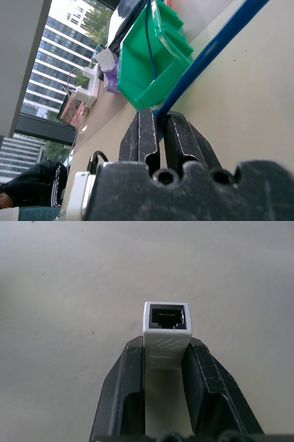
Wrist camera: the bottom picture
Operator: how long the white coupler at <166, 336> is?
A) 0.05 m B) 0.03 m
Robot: B
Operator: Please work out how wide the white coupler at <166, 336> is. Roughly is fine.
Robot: 0.02 m
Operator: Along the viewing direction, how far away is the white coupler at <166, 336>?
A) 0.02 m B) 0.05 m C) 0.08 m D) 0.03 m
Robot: C
